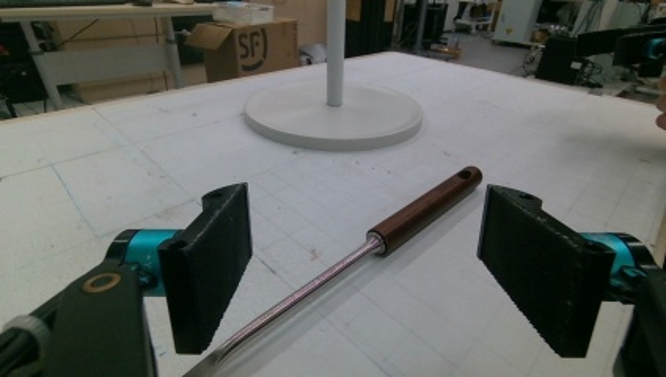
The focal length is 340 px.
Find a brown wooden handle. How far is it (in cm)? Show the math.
Location: (398, 228)
Endpoints: (420, 196), (436, 219)
Size in pixels = √((436 − 420)² + (219 − 196)²) = 28 px
True size ≈ 1.9 cm
Depth = focal length × true size ÷ size in pixels = 340 × 1.9 ÷ 28 = 23.1 cm
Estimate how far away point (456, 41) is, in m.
4.618
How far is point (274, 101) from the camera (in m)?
0.416
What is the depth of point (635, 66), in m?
0.308
